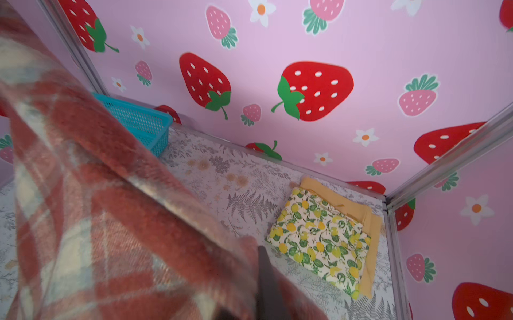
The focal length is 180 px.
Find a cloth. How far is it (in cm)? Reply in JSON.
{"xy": [319, 237], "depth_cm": 47.8}
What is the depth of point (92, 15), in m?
0.544
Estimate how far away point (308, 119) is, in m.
0.541
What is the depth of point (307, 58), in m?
0.431
